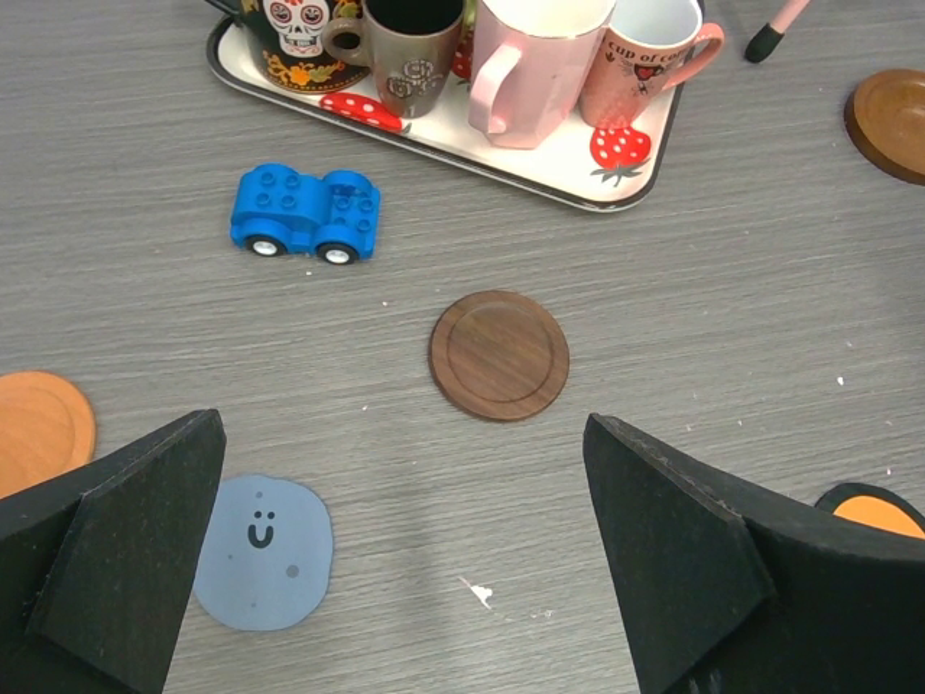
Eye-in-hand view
Relative to the jaws, the side-to-side position of the plain orange coaster located at <15, 437> is 23.1 cm left.
Relative to the jaws, the side-to-side position of the strawberry tray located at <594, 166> is 13.9 cm right.
Relative to the jaws, the side-to-side position of the glossy brown coaster located at <500, 357> is 5.9 cm right.
Relative to the jaws, the side-to-side position of the blue coaster located at <266, 550> is 7.9 cm left.
The strawberry tray lies ahead of the gripper tips, along the gripper axis, by 31.8 cm.
Only counting the approach direction, the blue coaster located at <266, 550> is forward of the fingertip plane by 5.7 cm.
Measured along the approach axis, the fingertips are short of the plain orange coaster located at <15, 437> by 11.3 cm.
